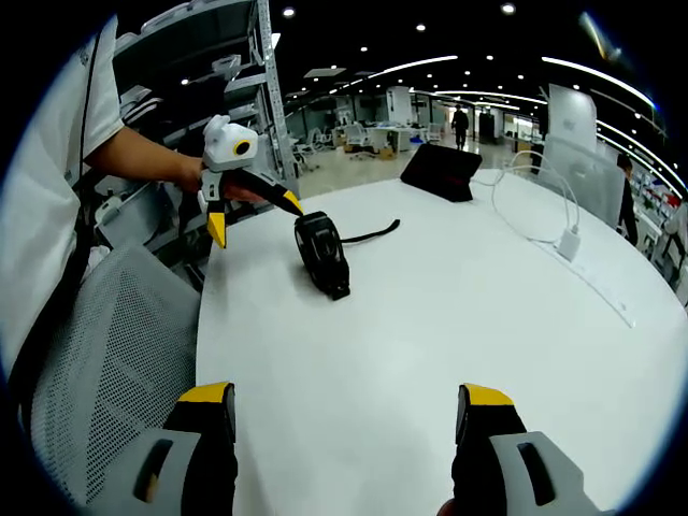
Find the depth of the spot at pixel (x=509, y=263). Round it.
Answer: 0.28 m
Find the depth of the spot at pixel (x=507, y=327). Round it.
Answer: 0.20 m
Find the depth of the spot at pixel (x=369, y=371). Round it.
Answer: 0.20 m
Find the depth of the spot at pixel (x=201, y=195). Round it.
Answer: 0.25 m
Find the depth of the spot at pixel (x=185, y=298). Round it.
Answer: 0.28 m
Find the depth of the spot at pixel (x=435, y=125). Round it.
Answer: 4.19 m
